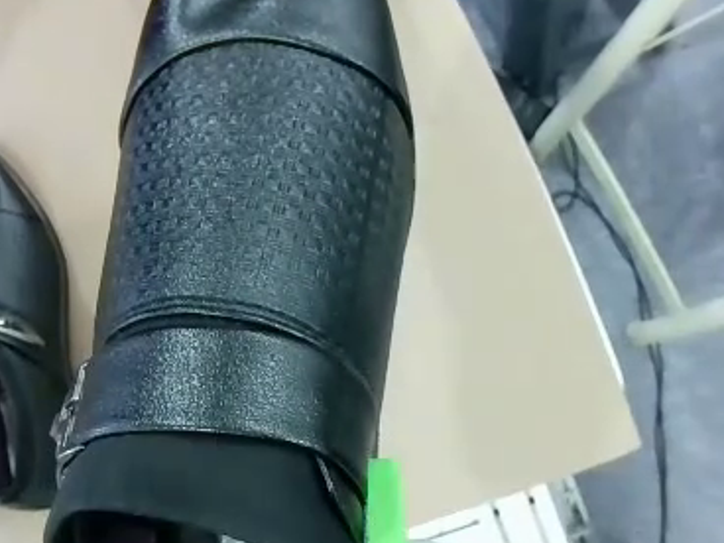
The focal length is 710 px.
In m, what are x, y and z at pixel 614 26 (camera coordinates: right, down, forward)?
(0.462, -0.450, 1.210)

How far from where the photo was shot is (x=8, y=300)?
43.1cm

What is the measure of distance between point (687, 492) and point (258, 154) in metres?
1.292

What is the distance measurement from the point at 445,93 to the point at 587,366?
18.4 centimetres

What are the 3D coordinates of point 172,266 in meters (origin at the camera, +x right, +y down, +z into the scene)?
(-0.036, -0.001, 0.135)

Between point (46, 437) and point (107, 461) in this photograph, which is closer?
point (107, 461)

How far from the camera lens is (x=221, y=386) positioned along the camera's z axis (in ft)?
0.396

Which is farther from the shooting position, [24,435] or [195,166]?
[24,435]

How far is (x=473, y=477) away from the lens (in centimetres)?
41.9

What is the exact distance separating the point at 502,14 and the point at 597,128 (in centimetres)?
29.0

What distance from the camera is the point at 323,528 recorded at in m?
0.112

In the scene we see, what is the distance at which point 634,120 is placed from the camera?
1.243 metres

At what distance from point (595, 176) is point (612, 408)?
2.863ft

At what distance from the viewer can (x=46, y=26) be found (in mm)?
491

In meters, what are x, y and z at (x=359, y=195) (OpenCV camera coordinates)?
(-0.001, -0.016, 0.151)

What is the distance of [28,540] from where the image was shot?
0.492m

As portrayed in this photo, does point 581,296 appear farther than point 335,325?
Yes

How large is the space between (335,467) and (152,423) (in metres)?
0.033

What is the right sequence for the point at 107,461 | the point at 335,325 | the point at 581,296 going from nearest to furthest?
the point at 107,461 → the point at 335,325 → the point at 581,296

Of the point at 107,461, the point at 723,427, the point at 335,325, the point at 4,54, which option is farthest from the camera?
the point at 723,427

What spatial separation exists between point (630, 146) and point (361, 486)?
1252 millimetres

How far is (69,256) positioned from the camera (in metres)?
0.482

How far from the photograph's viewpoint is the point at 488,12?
1.196 m
